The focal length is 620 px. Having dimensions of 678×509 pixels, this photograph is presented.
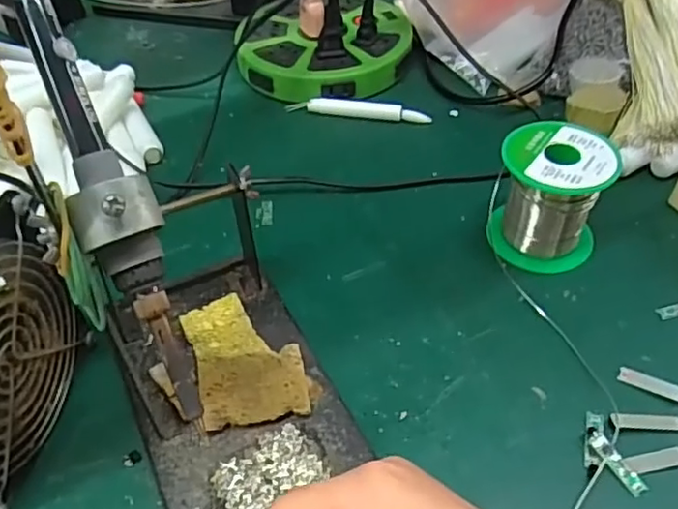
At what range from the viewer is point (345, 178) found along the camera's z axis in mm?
465

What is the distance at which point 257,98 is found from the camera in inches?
20.96

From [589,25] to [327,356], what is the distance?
0.357m

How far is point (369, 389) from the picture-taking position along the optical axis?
34.5 centimetres

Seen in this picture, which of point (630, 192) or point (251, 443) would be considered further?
point (630, 192)

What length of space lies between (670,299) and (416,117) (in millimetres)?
232

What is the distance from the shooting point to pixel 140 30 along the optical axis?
619mm

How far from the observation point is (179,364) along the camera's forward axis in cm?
23.5

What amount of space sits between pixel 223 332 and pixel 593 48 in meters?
0.371

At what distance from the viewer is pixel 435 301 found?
1.267ft

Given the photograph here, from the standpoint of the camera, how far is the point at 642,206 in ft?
1.428

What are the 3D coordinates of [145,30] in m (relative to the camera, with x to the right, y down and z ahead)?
(-0.194, -0.224, 0.619)

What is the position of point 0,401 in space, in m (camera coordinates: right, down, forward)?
(-0.157, 0.068, 0.285)

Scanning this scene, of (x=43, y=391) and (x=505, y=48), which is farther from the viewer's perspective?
(x=505, y=48)

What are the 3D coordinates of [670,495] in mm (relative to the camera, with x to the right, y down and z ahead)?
(158, 115, 299)

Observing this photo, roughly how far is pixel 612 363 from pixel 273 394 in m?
0.190

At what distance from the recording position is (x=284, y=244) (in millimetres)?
420

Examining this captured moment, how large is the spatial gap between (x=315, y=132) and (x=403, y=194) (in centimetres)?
10.5

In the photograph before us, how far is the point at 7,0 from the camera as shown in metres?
0.618

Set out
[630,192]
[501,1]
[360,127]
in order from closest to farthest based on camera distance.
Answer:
1. [630,192]
2. [360,127]
3. [501,1]

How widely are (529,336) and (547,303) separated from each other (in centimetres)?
3.0

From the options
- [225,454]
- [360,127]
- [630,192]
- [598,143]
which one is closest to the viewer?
[225,454]

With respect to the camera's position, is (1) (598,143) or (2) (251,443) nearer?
(2) (251,443)
